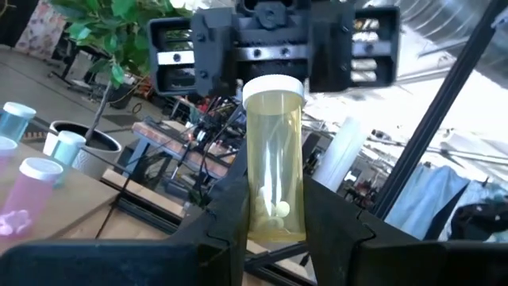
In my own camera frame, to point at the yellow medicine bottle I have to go up.
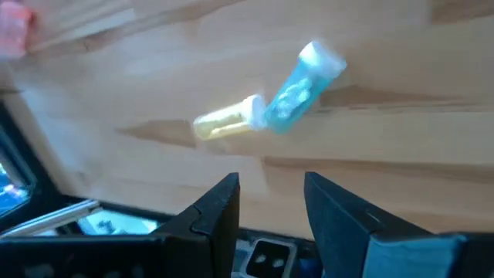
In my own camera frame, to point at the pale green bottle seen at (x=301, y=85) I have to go up.
